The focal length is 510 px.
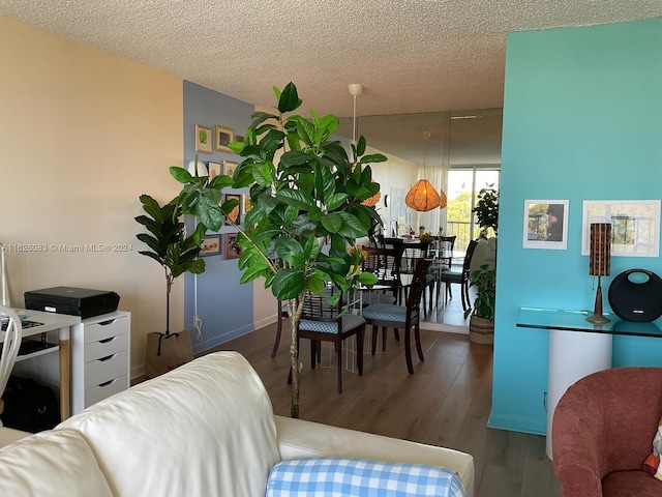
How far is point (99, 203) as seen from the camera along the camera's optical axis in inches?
148

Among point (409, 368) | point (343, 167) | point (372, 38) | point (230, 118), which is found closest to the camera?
point (343, 167)

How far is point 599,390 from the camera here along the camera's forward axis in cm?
191

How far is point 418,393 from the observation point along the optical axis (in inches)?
151

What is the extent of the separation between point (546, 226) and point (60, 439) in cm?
286

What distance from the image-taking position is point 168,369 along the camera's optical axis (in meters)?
4.05

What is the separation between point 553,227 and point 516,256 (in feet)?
0.93

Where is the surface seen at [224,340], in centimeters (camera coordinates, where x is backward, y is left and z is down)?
(-519, 108, 93)

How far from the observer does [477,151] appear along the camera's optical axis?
5902 mm

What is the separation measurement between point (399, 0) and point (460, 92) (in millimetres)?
2265

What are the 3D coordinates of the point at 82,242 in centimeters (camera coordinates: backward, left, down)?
(-363, 177, -4)

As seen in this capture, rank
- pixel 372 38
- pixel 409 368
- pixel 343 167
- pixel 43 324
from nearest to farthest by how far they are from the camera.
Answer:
pixel 343 167 → pixel 43 324 → pixel 372 38 → pixel 409 368

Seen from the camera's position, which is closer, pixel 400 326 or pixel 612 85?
pixel 612 85

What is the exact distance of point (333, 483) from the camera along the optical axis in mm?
1393

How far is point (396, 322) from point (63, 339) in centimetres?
250

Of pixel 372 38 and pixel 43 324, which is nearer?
pixel 43 324

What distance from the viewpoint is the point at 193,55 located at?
378cm

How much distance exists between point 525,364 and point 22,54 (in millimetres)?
3712

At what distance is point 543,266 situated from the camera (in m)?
3.19

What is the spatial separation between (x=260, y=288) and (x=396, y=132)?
2.46m

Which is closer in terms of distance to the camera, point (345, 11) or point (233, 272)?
point (345, 11)

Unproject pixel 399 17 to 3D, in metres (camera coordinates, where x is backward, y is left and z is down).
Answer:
(-2.99, -0.40, -1.36)

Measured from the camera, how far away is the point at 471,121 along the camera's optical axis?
572 centimetres
